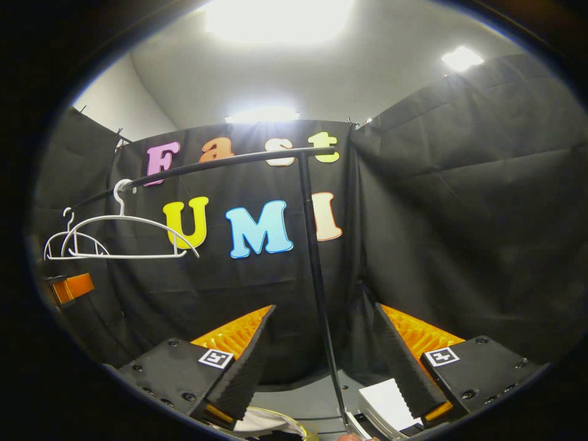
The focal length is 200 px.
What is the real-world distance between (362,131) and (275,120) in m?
0.610

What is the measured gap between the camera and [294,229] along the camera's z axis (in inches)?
39.47

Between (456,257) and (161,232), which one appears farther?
(161,232)

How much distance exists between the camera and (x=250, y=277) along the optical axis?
35.90 inches

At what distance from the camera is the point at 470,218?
450 millimetres

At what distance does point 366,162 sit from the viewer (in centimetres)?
104.6

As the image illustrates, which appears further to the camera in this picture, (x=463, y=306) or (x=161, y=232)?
(x=161, y=232)

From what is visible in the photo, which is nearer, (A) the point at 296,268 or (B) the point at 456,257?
(B) the point at 456,257

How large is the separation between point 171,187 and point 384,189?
1238 mm

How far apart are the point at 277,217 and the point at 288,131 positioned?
2.241 ft

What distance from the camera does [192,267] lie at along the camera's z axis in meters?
0.877

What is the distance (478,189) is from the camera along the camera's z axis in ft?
1.357

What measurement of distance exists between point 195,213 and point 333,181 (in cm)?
81.4

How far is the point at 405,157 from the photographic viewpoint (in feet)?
2.397

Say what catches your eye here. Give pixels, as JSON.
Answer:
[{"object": "hangers", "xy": [128, 236]}]

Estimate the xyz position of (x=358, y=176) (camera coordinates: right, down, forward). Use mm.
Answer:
(378, -304, 1091)

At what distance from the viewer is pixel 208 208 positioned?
101.4 cm

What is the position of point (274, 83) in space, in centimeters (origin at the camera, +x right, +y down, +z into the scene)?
(-37.0, -211.7, 205.1)
